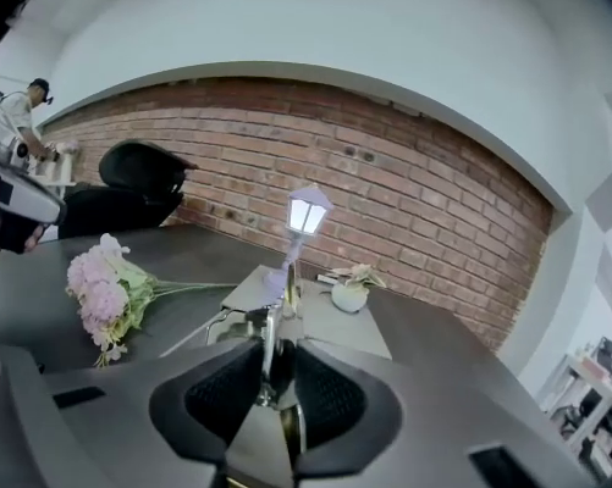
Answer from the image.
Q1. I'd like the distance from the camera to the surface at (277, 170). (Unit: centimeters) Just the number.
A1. 67.1

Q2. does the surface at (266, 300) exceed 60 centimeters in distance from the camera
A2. No.

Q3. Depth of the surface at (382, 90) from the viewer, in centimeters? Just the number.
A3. 51.7

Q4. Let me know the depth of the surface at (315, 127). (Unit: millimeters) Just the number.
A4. 634

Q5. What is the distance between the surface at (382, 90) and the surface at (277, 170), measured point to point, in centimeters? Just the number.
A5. 47.1

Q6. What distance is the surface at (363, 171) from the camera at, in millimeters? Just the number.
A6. 645

